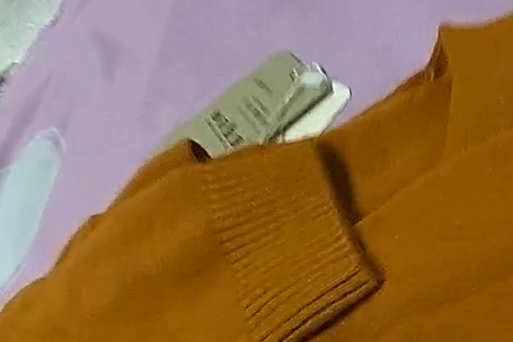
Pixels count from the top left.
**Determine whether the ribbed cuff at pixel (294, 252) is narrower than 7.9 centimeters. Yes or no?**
Yes

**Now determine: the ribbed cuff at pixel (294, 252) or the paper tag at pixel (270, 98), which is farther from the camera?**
The paper tag is further.

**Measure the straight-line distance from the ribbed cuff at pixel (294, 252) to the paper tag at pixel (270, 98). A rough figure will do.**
I get 10 centimeters.

